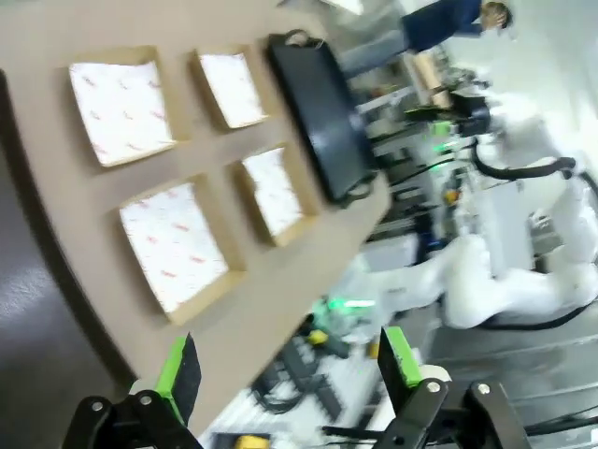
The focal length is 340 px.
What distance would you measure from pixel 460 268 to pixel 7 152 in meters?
0.875

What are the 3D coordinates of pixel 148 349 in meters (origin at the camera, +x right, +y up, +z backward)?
(-0.160, -0.130, -0.336)

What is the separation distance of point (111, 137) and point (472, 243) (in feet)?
2.768

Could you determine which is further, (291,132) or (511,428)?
(291,132)

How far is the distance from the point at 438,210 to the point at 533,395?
181.5cm

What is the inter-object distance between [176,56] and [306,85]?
0.330 metres

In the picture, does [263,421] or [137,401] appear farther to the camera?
[263,421]

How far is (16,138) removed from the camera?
0.236 meters

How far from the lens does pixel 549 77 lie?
10.250 ft

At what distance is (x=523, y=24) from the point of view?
9.771 feet

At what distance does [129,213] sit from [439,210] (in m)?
2.423

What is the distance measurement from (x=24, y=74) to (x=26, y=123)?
0.064 metres

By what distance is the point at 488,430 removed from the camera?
0.071m

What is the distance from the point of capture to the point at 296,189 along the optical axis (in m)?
0.612

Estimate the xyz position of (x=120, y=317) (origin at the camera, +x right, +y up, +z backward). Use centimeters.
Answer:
(-18.3, -9.1, -31.9)

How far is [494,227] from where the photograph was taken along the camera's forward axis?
7.313 ft

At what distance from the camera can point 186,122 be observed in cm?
43.9

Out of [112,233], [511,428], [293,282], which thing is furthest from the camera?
[293,282]

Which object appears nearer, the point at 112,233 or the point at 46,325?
the point at 46,325

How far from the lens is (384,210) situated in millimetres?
952

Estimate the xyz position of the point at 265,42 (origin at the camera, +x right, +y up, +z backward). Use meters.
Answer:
(-0.057, 0.390, -0.628)

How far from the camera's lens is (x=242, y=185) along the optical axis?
0.499 meters

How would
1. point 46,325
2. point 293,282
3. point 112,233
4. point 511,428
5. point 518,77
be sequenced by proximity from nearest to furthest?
1. point 511,428
2. point 46,325
3. point 112,233
4. point 293,282
5. point 518,77
